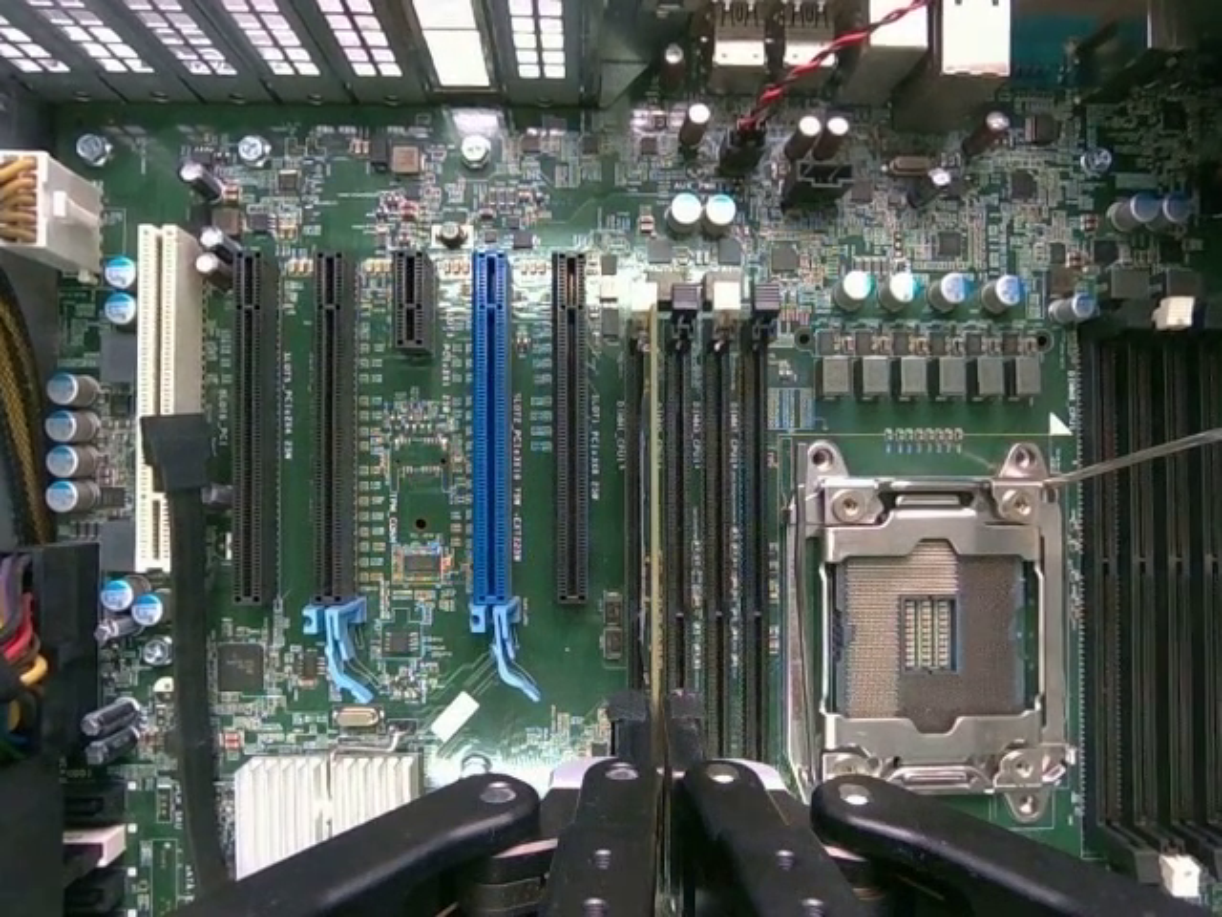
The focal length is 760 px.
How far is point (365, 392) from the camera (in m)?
0.199
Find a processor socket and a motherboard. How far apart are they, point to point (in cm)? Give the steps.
Processor socket: pixel (927, 581), depth: about 20.0 cm
Motherboard: pixel (587, 409), depth: about 20.0 cm
Gap in the image plane: about 10.2 cm
Depth gap = 20.0 - 20.0 = 0.0 cm
Total distance = sqrt(gap in the image plane^2 + depth gap^2) = sqrt(10.2^2 + 0.0^2) = 10.2 cm
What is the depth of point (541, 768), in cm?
19.8
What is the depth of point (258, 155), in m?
0.199
